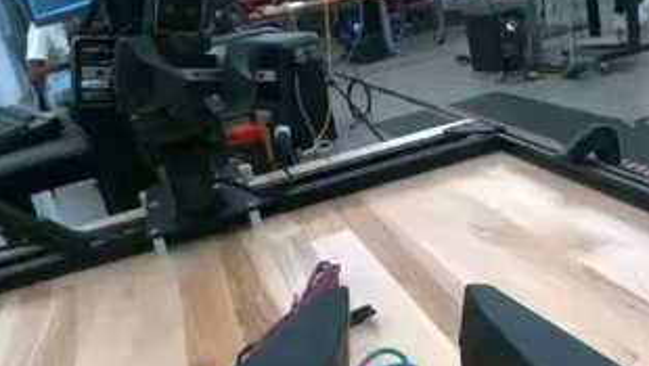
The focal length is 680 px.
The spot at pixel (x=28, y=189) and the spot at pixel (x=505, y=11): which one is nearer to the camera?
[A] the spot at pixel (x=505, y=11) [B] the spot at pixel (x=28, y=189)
B
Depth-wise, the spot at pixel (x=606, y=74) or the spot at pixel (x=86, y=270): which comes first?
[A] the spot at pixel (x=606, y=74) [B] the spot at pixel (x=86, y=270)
B
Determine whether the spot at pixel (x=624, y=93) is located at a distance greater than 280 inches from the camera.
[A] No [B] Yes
A
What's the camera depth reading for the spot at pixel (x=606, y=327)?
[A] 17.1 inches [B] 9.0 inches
A
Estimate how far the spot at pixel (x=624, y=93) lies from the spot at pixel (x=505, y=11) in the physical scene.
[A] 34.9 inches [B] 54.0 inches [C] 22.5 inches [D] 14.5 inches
B
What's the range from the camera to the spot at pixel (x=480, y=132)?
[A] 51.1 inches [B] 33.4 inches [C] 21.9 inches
B
